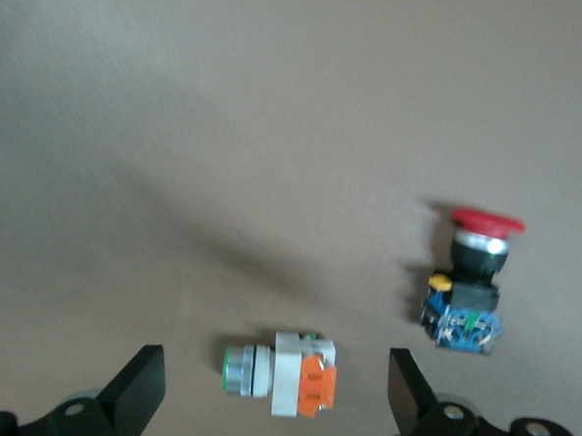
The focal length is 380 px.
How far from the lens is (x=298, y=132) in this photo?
0.711 feet

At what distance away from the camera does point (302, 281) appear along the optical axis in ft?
0.745

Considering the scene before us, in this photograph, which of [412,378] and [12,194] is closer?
[412,378]

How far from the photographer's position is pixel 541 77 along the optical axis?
217 millimetres

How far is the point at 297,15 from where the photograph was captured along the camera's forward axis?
0.209 m

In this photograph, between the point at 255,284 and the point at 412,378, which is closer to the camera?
the point at 412,378

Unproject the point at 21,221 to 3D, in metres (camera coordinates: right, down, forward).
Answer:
(-0.152, 0.002, 0.218)

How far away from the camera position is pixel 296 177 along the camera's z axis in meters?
0.220

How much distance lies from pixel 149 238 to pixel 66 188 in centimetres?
5.3

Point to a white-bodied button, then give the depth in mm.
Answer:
(282, 373), 203 mm

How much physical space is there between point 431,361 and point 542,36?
0.665 feet

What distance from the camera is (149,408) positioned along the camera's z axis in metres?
0.135

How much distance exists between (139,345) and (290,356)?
0.307 ft

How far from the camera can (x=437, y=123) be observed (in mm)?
218

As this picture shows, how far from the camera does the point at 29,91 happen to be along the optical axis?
0.210m

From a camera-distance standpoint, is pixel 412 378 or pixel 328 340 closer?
pixel 412 378

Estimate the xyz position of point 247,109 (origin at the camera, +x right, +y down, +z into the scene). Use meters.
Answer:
(-0.024, -0.060, 0.214)

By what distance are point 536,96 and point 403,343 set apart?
6.56 inches
